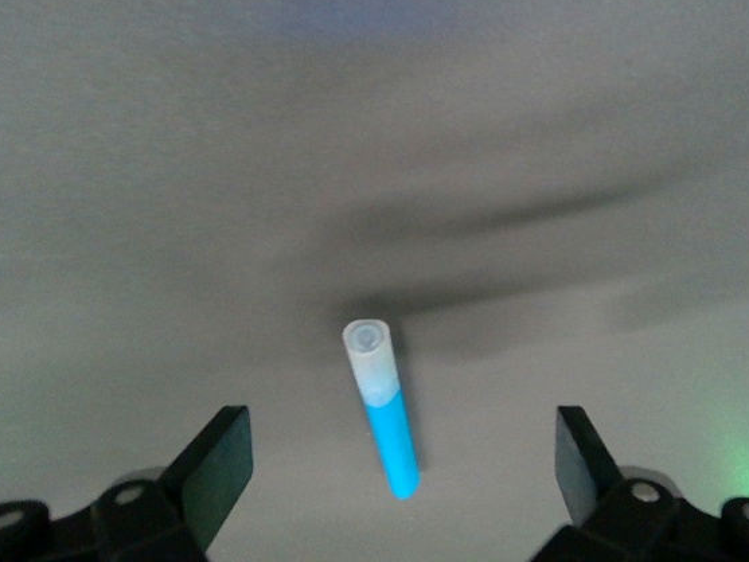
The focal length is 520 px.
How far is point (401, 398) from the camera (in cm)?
20.4
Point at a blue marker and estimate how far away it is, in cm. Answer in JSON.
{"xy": [367, 347], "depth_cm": 17.6}
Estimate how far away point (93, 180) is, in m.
0.134
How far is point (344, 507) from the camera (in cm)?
30.7
